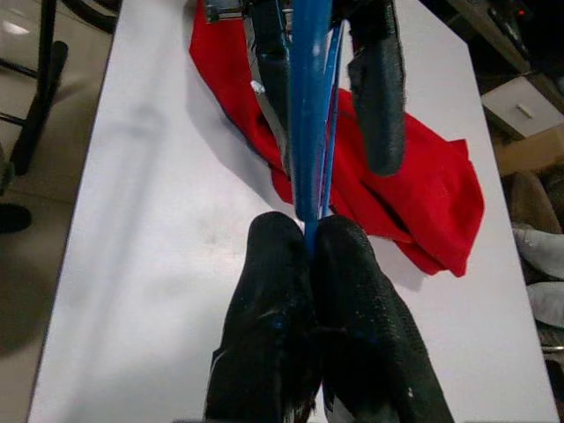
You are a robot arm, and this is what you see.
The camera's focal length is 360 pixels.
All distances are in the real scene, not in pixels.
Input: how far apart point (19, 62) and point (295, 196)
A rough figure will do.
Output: roughly 1124 millimeters
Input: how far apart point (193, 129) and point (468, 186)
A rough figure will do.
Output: roughly 284 millimeters
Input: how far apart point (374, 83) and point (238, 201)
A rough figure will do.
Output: roughly 175 millimeters
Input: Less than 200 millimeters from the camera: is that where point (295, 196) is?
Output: yes
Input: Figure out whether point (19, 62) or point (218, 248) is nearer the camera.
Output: point (218, 248)
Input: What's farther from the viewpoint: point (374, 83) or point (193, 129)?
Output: point (193, 129)
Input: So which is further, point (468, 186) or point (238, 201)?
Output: point (468, 186)
